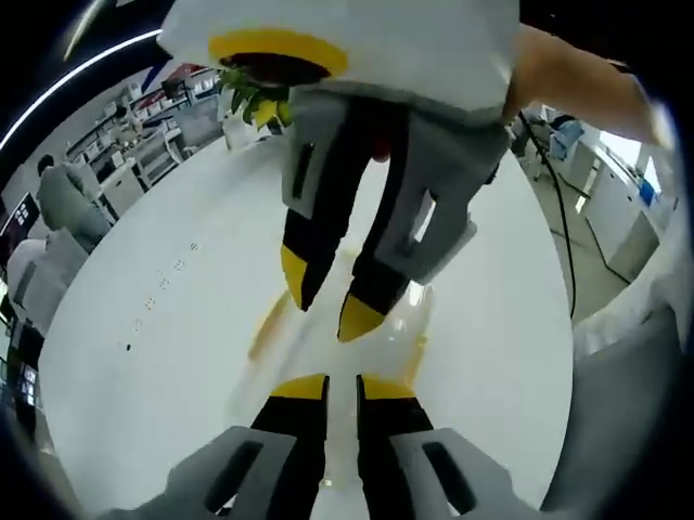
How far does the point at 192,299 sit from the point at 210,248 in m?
0.099

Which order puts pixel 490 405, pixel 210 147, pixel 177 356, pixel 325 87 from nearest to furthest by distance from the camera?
1. pixel 325 87
2. pixel 490 405
3. pixel 177 356
4. pixel 210 147

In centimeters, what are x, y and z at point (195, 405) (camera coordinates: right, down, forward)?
(-16.3, 15.1, 18.1)

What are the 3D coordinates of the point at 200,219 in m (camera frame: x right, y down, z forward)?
(-0.291, -0.100, 0.395)

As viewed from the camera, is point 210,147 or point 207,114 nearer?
point 210,147

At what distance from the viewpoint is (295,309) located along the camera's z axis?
0.829 feet

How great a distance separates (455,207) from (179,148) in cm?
318.1

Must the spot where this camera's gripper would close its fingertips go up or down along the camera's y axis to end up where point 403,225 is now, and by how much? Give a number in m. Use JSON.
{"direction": "up", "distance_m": 0.065}

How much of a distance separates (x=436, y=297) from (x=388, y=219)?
0.196 metres

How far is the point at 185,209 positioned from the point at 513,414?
67.8 cm

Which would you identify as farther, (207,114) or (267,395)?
(207,114)

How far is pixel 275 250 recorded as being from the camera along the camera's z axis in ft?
1.026

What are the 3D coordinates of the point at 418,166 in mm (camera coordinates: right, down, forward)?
(24, -33, 65)

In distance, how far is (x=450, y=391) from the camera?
17.9 centimetres

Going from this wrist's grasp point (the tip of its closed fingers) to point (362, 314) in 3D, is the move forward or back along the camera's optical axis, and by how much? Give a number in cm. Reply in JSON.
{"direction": "back", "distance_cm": 2.0}

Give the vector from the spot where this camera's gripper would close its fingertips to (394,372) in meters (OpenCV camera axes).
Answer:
(0.051, 0.048, 0.075)

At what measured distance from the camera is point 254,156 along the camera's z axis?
56.7 centimetres

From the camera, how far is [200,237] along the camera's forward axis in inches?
14.00

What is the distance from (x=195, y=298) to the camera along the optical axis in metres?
0.273

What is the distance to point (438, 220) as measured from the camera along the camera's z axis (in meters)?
0.069

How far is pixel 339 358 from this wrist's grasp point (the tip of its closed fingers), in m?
0.097

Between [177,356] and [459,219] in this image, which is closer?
[459,219]

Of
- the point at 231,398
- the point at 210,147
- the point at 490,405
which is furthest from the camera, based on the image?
the point at 210,147

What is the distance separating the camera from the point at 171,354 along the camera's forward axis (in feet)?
0.720

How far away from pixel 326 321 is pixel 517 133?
2.576 meters

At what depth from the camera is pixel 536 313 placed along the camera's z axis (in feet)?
0.689

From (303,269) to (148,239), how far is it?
1.693ft
